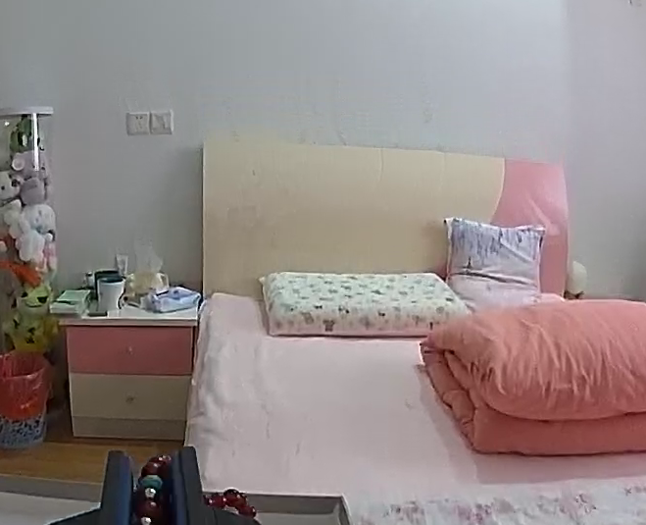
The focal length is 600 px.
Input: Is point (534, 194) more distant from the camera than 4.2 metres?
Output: no
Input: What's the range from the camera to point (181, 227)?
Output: approximately 2.26 metres
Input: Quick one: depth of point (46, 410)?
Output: approximately 2.01 metres
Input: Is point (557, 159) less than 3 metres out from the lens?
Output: yes
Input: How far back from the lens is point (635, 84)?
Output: approximately 2.49 metres
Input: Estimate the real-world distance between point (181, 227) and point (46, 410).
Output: approximately 0.86 metres
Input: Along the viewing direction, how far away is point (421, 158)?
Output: approximately 2.31 metres
